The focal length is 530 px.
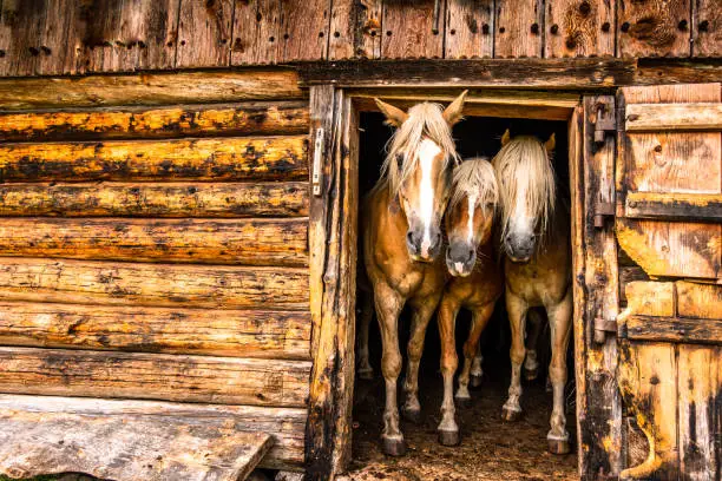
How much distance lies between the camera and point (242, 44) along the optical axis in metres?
3.98

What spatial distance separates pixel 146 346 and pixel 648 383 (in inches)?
134

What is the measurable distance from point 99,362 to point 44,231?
46.3 inches

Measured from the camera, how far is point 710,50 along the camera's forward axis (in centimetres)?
337

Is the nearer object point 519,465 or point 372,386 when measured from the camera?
point 519,465

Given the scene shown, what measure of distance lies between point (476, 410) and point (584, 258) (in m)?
2.13

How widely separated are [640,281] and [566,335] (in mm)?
1137

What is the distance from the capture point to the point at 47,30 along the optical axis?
434cm

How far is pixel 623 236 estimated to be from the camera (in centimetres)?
329

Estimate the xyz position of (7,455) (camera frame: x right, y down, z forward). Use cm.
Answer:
(-218, 133, 325)

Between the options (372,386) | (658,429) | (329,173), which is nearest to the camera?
(658,429)

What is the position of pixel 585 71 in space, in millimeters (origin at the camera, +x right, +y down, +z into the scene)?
(1479, -1114, 3479)

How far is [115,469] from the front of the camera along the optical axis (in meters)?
3.14

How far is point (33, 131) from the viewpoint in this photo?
443 cm

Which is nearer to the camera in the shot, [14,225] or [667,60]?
[667,60]

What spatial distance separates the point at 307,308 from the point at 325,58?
1.80 metres

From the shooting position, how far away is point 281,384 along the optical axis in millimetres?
3707

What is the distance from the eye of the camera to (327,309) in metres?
3.69

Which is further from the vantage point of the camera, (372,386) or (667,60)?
(372,386)

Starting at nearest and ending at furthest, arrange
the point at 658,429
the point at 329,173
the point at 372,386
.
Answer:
the point at 658,429 < the point at 329,173 < the point at 372,386

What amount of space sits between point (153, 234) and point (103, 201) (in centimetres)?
54

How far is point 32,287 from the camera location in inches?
164

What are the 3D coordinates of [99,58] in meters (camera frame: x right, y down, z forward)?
(-2.07, -1.45, 4.19)
